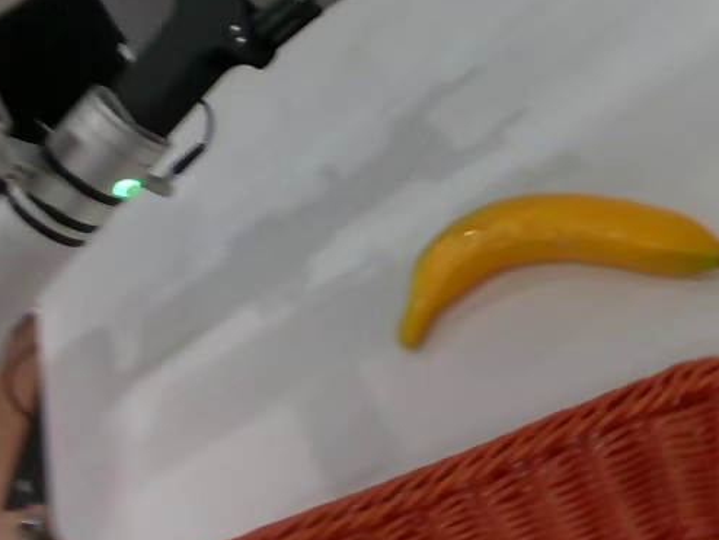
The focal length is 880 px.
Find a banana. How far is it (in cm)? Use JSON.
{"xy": [558, 239], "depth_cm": 49.0}
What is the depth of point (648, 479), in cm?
36.3
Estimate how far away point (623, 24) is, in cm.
63.7
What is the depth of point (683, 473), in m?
0.363
